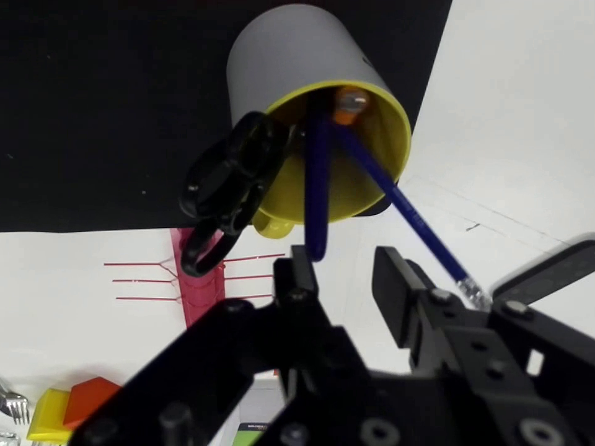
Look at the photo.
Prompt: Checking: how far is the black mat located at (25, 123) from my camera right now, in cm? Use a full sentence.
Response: Looking through the camera, the black mat located at (25, 123) is about 26.6 centimeters away.

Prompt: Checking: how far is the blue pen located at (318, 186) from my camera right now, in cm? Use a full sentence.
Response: Looking through the camera, the blue pen located at (318, 186) is about 19.6 centimeters away.

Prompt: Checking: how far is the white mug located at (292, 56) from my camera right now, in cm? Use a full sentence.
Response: Looking through the camera, the white mug located at (292, 56) is about 19.5 centimeters away.

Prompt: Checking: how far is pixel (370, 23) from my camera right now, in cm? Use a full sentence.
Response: Looking through the camera, pixel (370, 23) is about 25.5 centimeters away.

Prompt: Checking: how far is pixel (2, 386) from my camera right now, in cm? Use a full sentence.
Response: Looking through the camera, pixel (2, 386) is about 50.9 centimeters away.

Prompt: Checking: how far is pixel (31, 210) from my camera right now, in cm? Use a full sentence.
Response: Looking through the camera, pixel (31, 210) is about 31.6 centimeters away.

